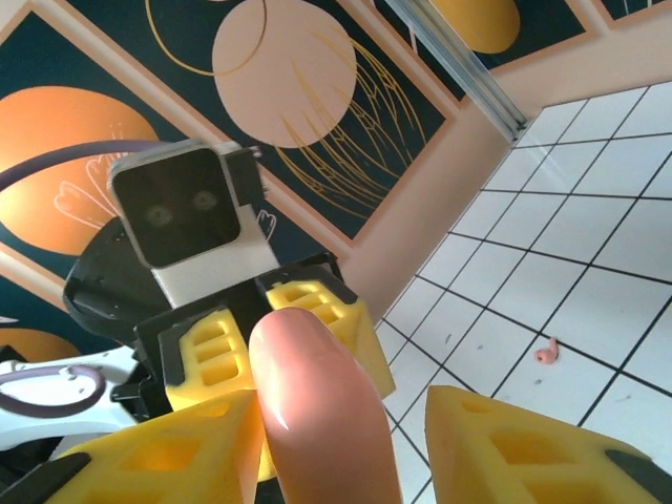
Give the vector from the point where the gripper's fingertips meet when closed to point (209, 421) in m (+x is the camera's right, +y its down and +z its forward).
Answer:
(-0.025, -0.005, -0.019)

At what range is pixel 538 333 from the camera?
0.478 m

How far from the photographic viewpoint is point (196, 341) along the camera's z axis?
0.140 m

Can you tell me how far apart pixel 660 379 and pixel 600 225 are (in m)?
0.214

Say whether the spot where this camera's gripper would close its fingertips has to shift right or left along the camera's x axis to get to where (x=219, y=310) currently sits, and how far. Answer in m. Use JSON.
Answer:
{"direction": "left", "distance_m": 0.046}

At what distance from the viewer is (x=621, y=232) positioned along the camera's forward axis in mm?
475

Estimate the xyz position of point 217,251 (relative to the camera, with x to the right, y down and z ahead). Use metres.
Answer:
(-0.051, -0.002, 0.179)

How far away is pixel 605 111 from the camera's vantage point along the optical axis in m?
0.630

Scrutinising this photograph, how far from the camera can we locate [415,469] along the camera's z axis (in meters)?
0.492

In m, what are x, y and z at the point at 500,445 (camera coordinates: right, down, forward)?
(0.028, 0.032, 0.069)

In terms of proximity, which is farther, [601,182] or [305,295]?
[601,182]

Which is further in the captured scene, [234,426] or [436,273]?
[436,273]

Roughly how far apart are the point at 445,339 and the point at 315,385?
0.548 meters

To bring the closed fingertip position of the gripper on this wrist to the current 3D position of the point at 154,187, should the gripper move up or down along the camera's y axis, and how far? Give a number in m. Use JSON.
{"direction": "up", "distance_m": 0.060}

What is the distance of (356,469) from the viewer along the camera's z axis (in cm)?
7.9

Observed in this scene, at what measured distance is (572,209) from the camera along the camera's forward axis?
1.823ft

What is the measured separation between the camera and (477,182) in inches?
31.49

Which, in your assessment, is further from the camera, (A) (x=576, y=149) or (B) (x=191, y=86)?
(B) (x=191, y=86)

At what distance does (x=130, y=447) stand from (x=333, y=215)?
0.727 meters

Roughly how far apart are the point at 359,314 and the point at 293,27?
2.348ft

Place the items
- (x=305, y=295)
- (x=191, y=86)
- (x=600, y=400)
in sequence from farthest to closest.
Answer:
(x=191, y=86) → (x=600, y=400) → (x=305, y=295)

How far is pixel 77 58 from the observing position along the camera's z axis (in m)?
0.623

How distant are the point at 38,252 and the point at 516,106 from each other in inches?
35.62

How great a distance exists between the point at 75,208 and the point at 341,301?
672 millimetres

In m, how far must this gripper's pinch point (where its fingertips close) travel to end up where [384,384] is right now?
0.043

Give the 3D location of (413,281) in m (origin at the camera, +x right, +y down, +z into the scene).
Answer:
(0.141, 0.047, 0.757)

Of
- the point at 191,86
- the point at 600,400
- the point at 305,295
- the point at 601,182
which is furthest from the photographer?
the point at 191,86
